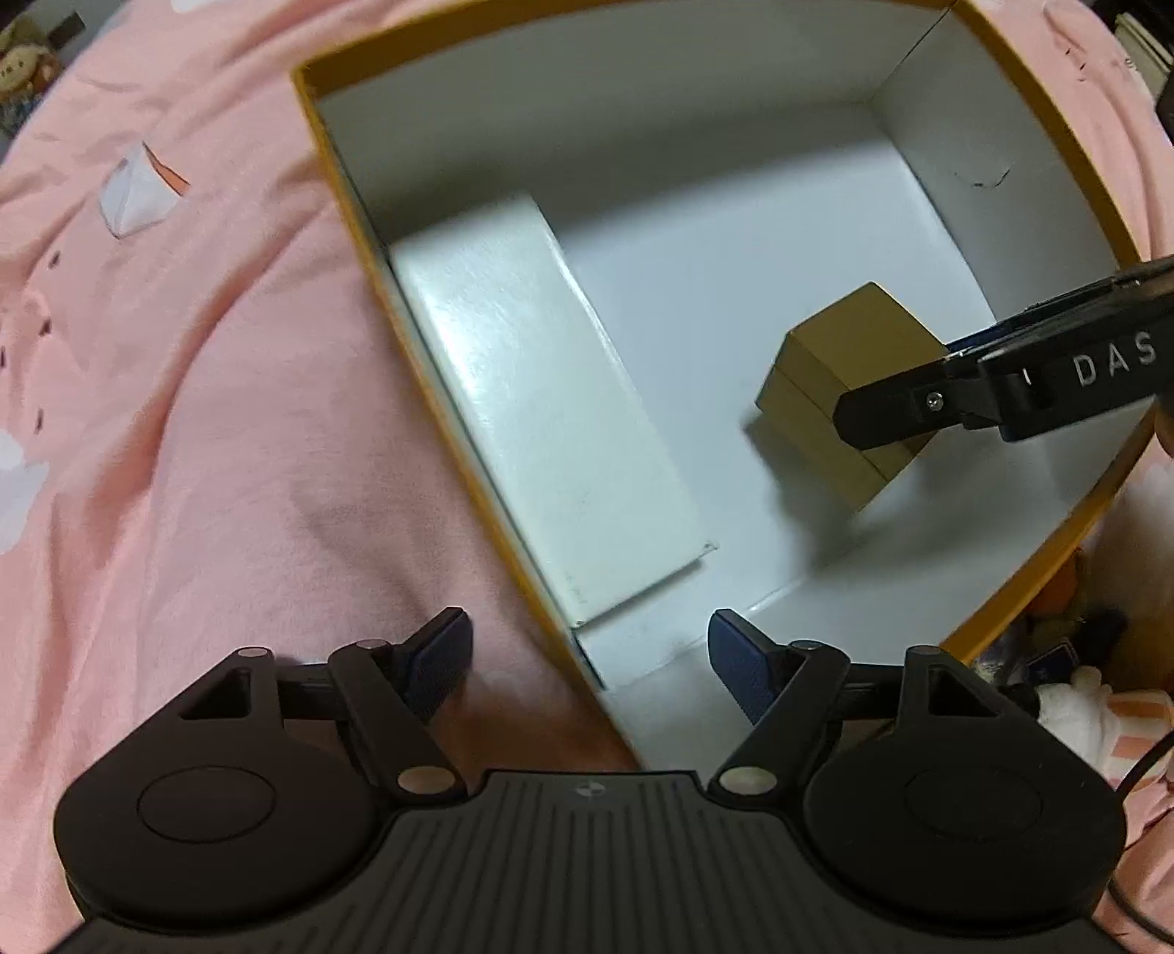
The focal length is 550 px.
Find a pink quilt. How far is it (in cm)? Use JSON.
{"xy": [183, 439], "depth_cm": 13.1}
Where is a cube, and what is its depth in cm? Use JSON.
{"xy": [843, 366], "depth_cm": 16.2}
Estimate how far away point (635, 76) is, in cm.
17.1
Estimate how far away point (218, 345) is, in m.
0.147
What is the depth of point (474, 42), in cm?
12.1
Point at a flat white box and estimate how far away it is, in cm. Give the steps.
Position in the image: (543, 410)
Opposite edges: (473, 443), (624, 368)
Size in the image = √((624 - 473)² + (443 - 368)²) = 169 px
Actual size ≈ 5.9 cm
Distance from the camera = focal length × actual size / size in the image = 550 × 5.9 / 169 = 19.2 cm
